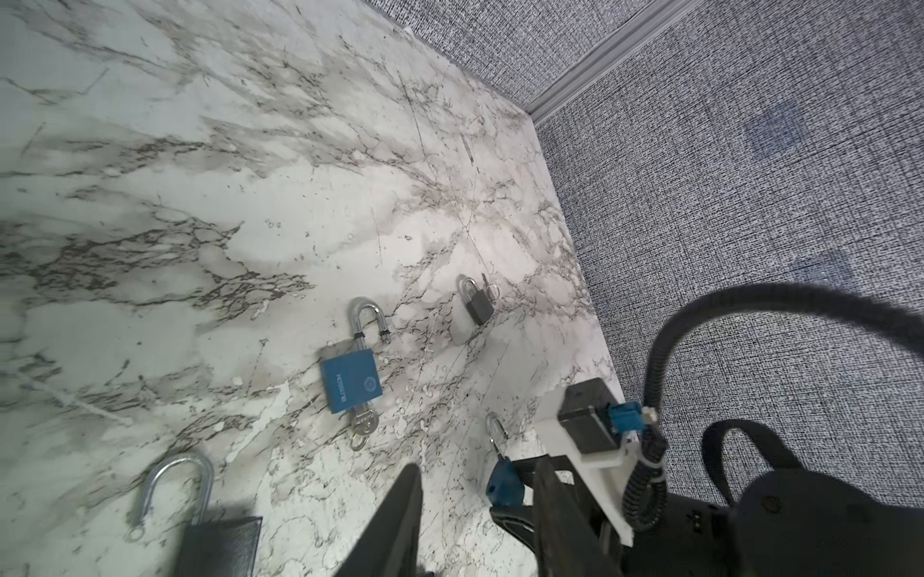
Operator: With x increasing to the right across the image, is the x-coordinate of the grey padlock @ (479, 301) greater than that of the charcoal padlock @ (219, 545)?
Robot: yes
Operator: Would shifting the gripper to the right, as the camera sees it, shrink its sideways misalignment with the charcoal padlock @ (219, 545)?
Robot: no
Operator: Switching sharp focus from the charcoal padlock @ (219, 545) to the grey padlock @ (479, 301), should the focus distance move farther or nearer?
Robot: farther
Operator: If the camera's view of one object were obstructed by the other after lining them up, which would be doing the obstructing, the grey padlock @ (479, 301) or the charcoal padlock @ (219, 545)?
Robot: the charcoal padlock
